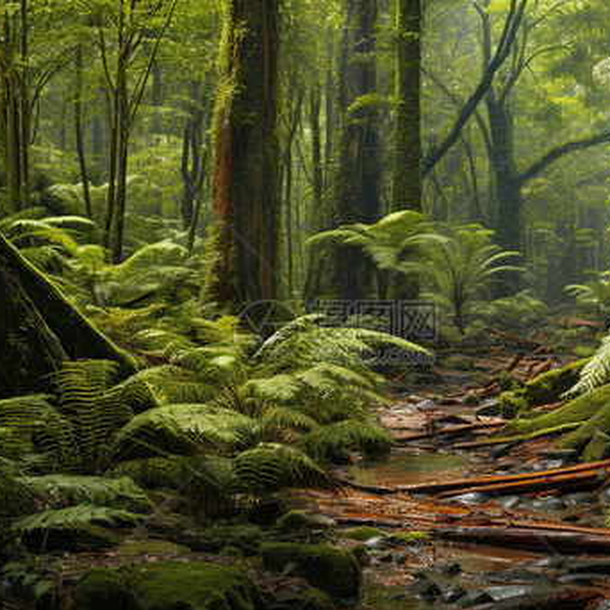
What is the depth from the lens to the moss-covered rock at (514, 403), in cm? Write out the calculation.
Opposite edges: (499, 407), (530, 407)
Real span across the line of sight ≈ 32.1 cm
Apparent span = 530 − 499 = 31 px
Focal length ≈ 700 px
Distance = focal length × real span / apparent span = 700 × 32.1 / 31 = 724.8 cm
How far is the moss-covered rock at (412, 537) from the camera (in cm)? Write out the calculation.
Opposite edges: (386, 538), (431, 538)
Real span across the line of sight ≈ 23.5 cm
Apparent span = 431 − 386 = 45 px
Distance = focal length × real span / apparent span = 700 × 23.5 / 45 = 365.6 cm
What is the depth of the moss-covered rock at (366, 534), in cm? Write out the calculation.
Opposite edges: (343, 536), (383, 531)
Real span across the line of sight ≈ 21.3 cm
Apparent span = √((383 − 343)² + (536 − 531)²) = 40 px
Distance = focal length × real span / apparent span = 700 × 21.3 / 40 = 372.8 cm
